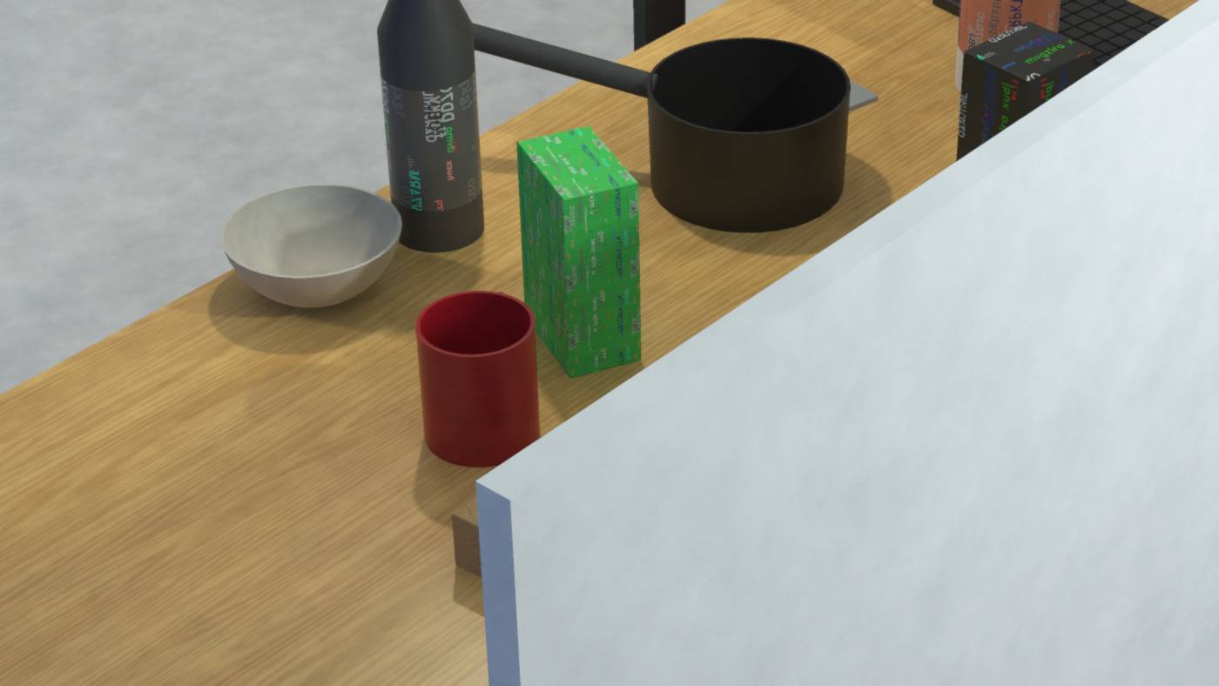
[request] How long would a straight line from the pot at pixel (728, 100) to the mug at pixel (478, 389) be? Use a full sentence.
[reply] Measured point to point, the pot at pixel (728, 100) and the mug at pixel (478, 389) are 0.52 metres apart.
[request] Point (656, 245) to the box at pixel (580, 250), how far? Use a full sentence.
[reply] A string stretched from point (656, 245) to the box at pixel (580, 250) would measure 0.22 metres.
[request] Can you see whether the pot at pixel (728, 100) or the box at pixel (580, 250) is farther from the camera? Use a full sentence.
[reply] Measured from the camera, the farther of the pot at pixel (728, 100) and the box at pixel (580, 250) is the pot.
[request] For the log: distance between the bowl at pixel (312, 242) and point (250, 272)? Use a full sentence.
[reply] In the real scene, the bowl at pixel (312, 242) and point (250, 272) are separated by 0.12 metres, point to point.
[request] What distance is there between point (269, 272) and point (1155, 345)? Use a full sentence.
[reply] The distance of point (269, 272) from point (1155, 345) is about 0.79 metres.
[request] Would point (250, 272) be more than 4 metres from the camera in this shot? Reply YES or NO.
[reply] NO
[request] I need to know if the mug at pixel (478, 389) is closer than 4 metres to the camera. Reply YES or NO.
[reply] YES
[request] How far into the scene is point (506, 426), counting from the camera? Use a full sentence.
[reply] From the viewpoint of this photo, point (506, 426) is 1.73 metres away.
